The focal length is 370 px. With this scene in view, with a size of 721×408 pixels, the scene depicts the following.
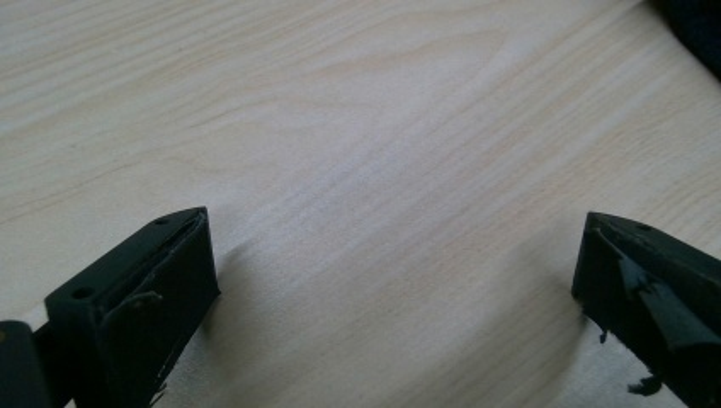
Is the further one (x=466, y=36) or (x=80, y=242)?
(x=466, y=36)

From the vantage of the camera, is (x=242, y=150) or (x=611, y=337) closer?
(x=611, y=337)

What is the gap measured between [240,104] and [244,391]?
8.8cm

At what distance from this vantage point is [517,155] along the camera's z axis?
0.12 meters

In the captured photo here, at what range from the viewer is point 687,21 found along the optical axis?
13.6 centimetres

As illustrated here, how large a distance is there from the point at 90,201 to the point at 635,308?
5.60 inches

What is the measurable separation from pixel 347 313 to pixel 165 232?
49 millimetres

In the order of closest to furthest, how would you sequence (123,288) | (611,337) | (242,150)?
1. (123,288)
2. (611,337)
3. (242,150)

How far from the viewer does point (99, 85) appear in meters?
0.13

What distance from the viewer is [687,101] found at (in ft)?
0.41

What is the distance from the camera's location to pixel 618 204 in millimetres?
111

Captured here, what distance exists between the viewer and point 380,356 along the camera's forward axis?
9.4 centimetres

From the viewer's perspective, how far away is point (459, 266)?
0.10 meters

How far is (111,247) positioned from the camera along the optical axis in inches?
4.07

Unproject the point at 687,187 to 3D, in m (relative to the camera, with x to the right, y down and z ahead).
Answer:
(0.101, -0.005, 0.113)

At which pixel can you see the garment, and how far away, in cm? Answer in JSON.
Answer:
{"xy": [692, 26], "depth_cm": 13.5}

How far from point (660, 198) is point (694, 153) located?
2.2cm

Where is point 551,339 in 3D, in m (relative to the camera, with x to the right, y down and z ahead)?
(0.050, 0.035, 0.096)
